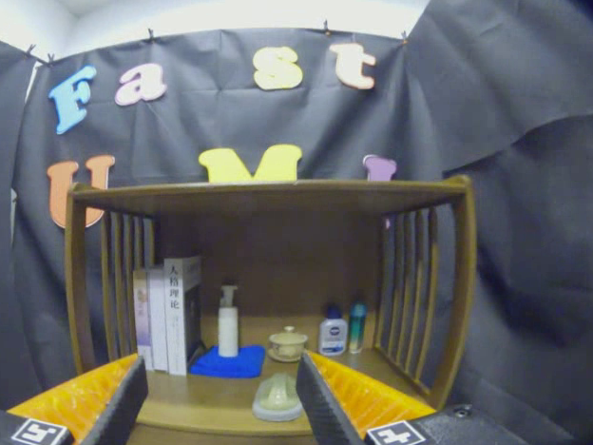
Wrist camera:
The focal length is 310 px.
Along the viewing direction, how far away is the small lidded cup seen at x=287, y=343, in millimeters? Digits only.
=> 586
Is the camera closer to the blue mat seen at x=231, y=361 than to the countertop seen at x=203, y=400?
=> Nope.
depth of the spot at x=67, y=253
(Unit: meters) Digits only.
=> 0.321
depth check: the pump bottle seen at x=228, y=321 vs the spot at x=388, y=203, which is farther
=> pump bottle seen at x=228, y=321
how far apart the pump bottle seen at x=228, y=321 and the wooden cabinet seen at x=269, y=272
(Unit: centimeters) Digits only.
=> 15.5
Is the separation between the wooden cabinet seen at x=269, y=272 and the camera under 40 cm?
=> Nope.
